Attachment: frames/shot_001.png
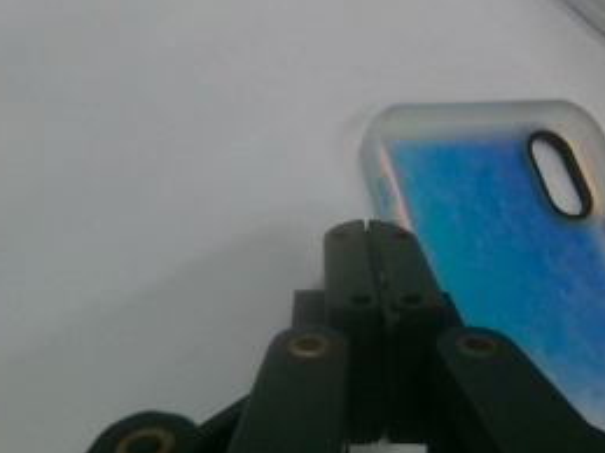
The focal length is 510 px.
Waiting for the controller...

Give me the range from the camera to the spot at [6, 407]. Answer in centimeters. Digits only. 8.9
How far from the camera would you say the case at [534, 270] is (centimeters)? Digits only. 13.1
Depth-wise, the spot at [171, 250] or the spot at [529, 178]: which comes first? spot at [171, 250]
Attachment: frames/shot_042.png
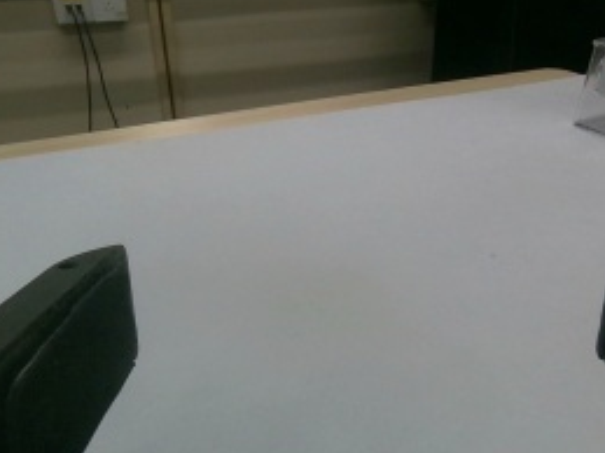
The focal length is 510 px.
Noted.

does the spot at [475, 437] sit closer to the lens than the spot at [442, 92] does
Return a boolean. true
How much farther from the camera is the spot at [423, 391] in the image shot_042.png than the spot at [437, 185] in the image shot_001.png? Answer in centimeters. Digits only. 6.4
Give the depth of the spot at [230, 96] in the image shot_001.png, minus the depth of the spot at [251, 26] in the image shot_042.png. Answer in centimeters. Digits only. -139.5
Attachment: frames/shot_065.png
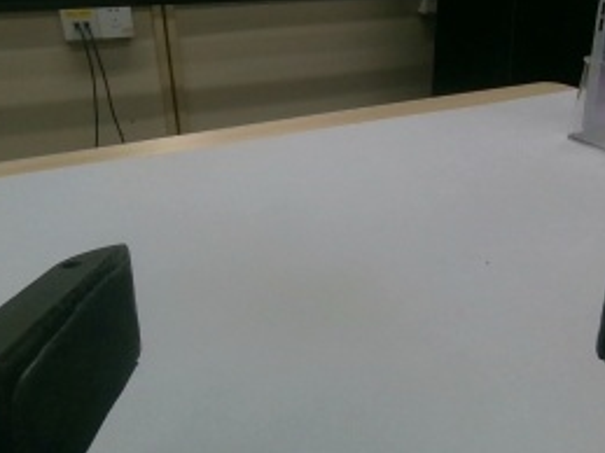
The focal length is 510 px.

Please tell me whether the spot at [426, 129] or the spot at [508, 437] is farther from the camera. spot at [426, 129]
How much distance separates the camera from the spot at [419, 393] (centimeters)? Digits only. 21.1
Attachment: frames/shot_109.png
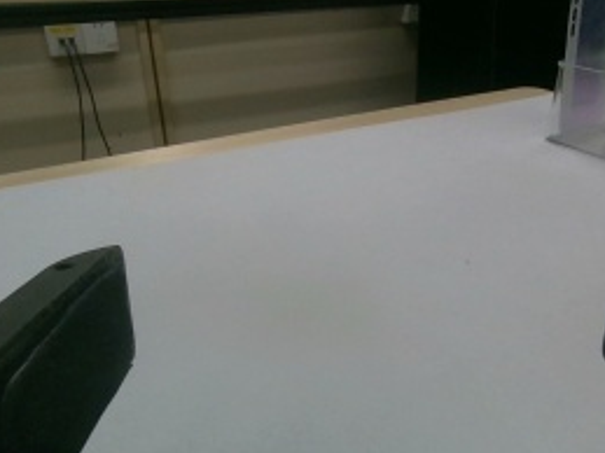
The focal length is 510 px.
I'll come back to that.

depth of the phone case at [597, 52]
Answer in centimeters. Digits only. 45.1
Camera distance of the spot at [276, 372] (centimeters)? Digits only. 22.6
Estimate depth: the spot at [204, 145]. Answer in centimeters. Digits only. 54.3
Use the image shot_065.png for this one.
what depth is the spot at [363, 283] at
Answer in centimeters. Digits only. 27.6
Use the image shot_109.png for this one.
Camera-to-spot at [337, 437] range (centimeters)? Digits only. 19.5
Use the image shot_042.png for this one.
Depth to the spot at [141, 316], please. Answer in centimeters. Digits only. 23.6
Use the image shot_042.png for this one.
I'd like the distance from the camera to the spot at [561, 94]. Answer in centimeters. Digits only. 52.0
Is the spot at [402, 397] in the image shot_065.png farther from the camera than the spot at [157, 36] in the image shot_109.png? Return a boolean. false
